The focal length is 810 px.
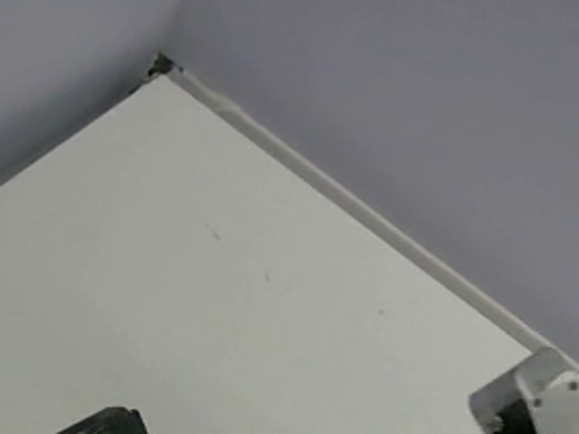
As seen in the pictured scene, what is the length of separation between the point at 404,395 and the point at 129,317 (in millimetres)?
221

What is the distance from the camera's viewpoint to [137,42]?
739 millimetres

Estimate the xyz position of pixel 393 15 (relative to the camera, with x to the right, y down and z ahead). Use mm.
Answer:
(89, -166, 699)

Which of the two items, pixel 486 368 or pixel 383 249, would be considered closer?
pixel 486 368

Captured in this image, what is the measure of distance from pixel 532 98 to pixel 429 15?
109mm

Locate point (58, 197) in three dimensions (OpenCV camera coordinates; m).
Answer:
(-0.161, -0.011, 0.605)

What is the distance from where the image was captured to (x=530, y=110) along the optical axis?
68.6 cm

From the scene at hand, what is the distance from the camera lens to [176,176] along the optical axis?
0.68 m

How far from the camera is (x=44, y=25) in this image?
1.870 feet

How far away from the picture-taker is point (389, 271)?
72.9 centimetres

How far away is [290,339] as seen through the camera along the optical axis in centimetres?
61.4

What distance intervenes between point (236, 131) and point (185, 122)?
2.02 inches

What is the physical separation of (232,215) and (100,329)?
0.18 meters

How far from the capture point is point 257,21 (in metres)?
0.75

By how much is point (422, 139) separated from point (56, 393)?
1.307 ft

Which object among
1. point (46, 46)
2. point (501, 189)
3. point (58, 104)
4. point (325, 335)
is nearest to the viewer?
point (46, 46)

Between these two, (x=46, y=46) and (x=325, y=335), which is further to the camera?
(x=325, y=335)

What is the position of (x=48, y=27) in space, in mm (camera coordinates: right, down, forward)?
(-155, -121, 576)

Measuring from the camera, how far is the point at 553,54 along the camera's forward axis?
2.153 ft

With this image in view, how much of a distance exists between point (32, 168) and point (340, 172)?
11.47 inches

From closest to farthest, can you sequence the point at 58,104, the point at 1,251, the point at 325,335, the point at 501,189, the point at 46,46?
1. the point at 1,251
2. the point at 46,46
3. the point at 325,335
4. the point at 58,104
5. the point at 501,189

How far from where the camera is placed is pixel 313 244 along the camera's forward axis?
70.3 centimetres
